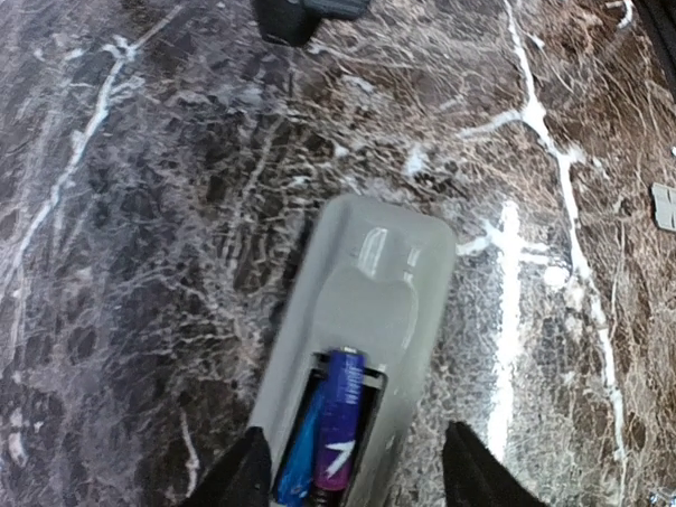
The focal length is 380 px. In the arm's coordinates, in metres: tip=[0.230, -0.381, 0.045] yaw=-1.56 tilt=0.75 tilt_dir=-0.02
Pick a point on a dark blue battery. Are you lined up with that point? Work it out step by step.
Dark blue battery: pixel (344, 383)
Where the gripper would land if it went straight down: (357, 438)
Gap right in the picture ≈ -0.003 m
Gap up in the picture ≈ 0.016 m
Picture right, in the arm's axes = (cos(yaw), sin(yaw)) = (cos(-1.56), sin(-1.56)) = (0.011, -1.000)
Picture up, in the arm's axes = (-sin(yaw), cos(yaw)) = (1.000, 0.011)
Move = gap right × picture right + gap up × picture up = -0.003 × (0.011, -1.000) + 0.016 × (1.000, 0.011) = (0.016, 0.003) m
Goal = tip + move = (0.230, -0.381) + (0.016, 0.003) = (0.246, -0.378) m
Distance to move = √(0.016² + 0.003²) = 0.016 m
Lined up (within 0.02 m)? 0.016 < 0.02, so yes
